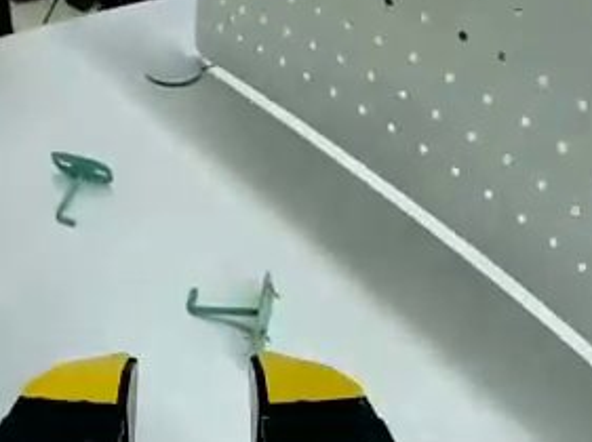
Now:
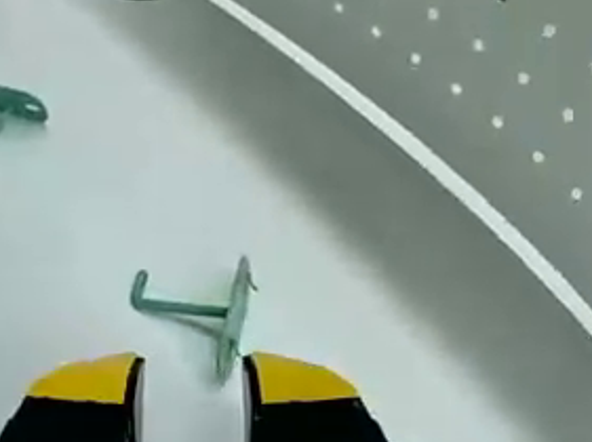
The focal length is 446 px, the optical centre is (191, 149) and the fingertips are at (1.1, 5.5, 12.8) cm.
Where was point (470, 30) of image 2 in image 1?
[466, 125]
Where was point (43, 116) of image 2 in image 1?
[108, 179]
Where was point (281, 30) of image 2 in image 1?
[295, 111]
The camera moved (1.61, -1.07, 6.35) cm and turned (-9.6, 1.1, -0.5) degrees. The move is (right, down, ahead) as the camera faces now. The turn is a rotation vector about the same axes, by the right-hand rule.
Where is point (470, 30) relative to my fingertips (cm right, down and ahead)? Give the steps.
In image 1: (466, 125)
Lens distortion: too large to triangulate
Estimated depth ≈ 16.3 cm
Right of the camera ≈ 12.3 cm
Down from the camera ≈ -5.2 cm
From the fingertips = (right, down, depth) − fingertips = (12.3, -5.2, 16.3) − (1.1, 5.5, 12.8) = (11.2, -10.7, 3.5) cm
Between the fingers? no
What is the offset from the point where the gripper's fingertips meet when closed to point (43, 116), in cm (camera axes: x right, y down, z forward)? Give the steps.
In image 1: (108, 179)
Lens distortion: too large to triangulate
Estimated depth ≈ 21.3 cm
Right of the camera ≈ -7.4 cm
Down from the camera ≈ -1.6 cm
From the fingertips = (right, down, depth) − fingertips = (-7.4, -1.6, 21.3) − (1.1, 5.5, 12.8) = (-8.5, -7.1, 8.5) cm
Between the fingers? no
